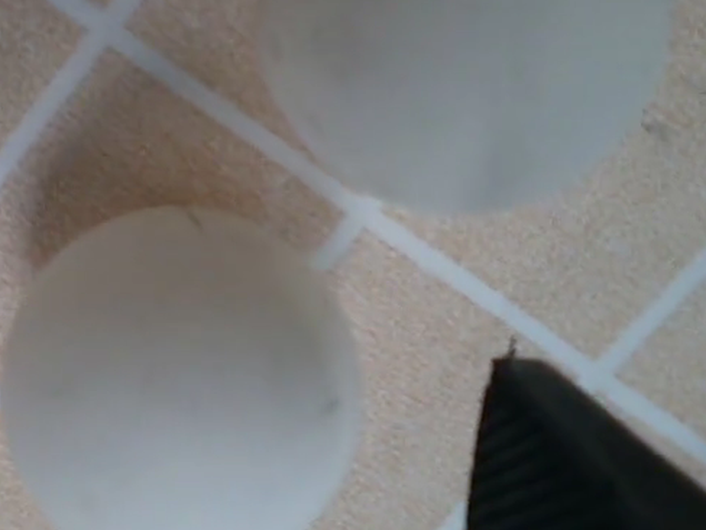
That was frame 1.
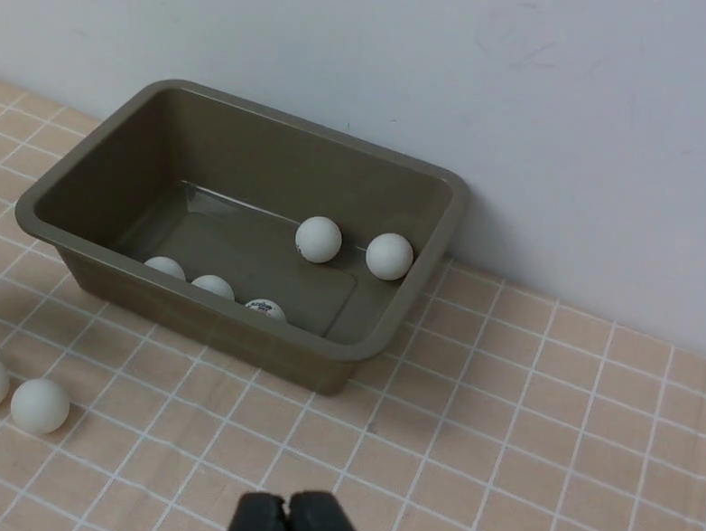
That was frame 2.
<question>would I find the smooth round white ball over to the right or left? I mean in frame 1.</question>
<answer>Left</answer>
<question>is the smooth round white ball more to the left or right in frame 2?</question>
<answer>Left</answer>
